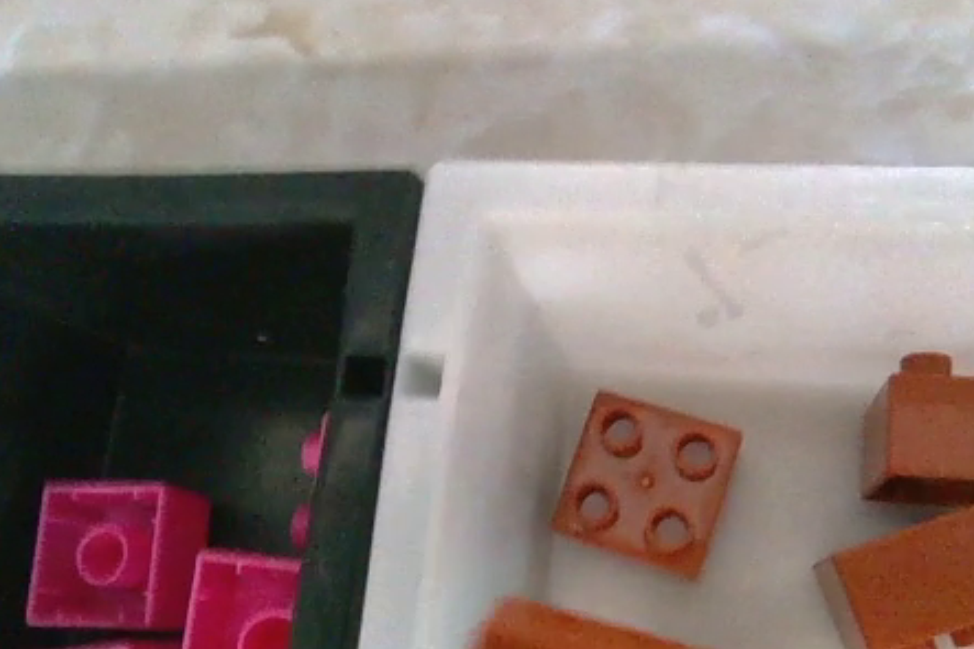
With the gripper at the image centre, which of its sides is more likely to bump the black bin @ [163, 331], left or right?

Left

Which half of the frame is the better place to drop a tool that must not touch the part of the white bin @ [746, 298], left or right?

Left

